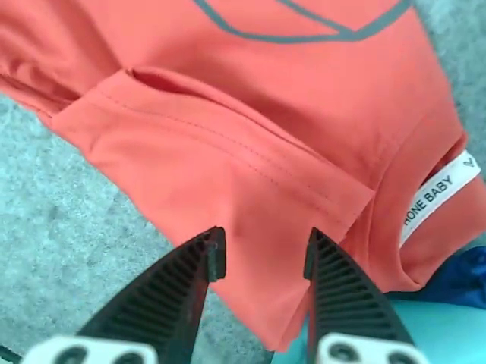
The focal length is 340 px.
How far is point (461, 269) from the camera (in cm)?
16.2
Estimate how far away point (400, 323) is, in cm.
8.3
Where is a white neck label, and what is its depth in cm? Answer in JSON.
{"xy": [440, 199], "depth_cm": 14.9}
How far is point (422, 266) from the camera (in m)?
0.163
